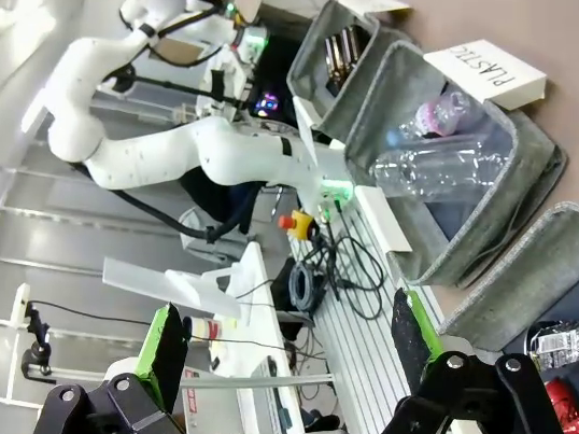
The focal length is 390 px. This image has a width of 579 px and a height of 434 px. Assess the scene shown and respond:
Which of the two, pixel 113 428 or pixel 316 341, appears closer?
pixel 113 428

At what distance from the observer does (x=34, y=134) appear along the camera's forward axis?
3668mm

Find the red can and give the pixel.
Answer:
[568, 422]

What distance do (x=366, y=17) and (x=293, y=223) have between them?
0.627 meters

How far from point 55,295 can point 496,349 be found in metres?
3.362

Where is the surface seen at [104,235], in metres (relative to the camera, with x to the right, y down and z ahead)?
(-1.750, 0.175, 3.448)

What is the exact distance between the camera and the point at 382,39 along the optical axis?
0.570m

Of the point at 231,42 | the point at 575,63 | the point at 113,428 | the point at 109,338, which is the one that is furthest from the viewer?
the point at 109,338

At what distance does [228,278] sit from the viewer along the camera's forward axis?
1.277 meters

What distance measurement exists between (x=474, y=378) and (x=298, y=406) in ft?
2.923

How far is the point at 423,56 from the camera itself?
1.508ft

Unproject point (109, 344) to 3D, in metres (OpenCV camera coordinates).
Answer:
(-1.485, 1.058, 2.902)

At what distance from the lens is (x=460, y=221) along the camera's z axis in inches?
19.26

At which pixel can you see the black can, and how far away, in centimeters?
[573, 339], 28.5 centimeters

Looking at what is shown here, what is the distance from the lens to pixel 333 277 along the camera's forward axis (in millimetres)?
1001

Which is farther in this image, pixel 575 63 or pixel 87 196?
pixel 87 196

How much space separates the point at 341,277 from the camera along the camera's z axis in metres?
0.975

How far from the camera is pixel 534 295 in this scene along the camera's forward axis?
1.152 feet

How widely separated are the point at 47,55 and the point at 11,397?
3589mm
